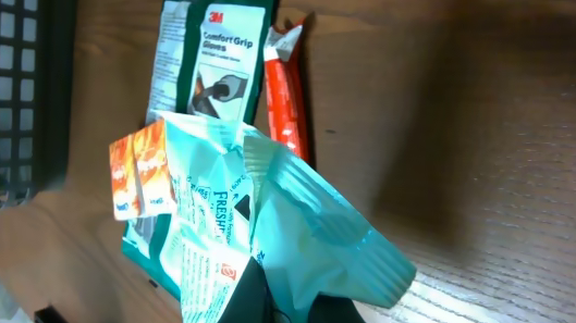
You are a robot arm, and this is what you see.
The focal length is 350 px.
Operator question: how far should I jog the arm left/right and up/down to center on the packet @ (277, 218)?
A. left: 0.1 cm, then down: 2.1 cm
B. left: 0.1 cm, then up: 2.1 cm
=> B
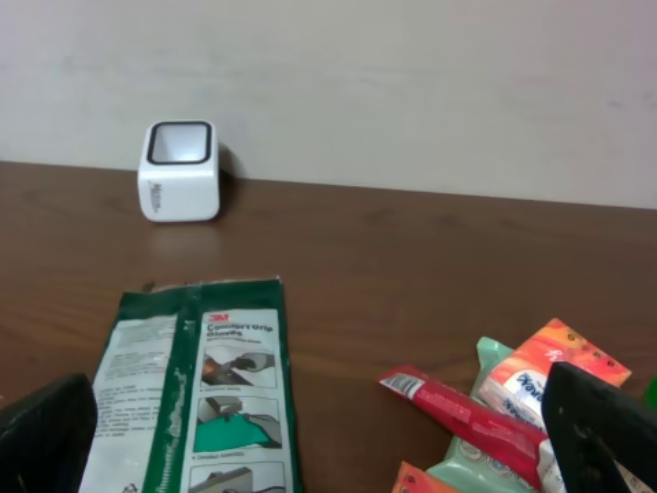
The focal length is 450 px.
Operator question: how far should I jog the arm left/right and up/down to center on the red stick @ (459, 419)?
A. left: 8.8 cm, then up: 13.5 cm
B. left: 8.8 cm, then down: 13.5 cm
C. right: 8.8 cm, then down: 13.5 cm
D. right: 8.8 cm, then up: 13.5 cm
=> C
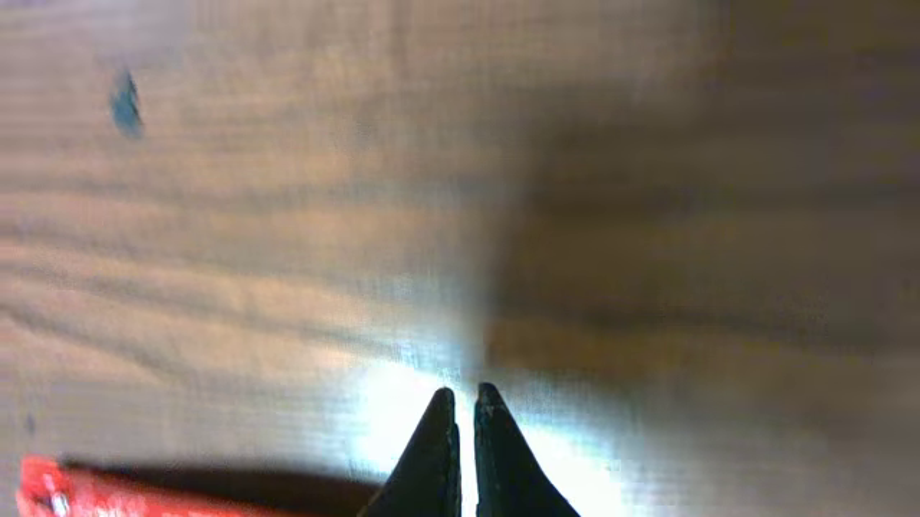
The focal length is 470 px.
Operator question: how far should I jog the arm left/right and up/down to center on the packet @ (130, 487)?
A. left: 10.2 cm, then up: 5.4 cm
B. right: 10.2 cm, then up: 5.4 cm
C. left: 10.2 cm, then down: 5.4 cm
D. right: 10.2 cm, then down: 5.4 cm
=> C
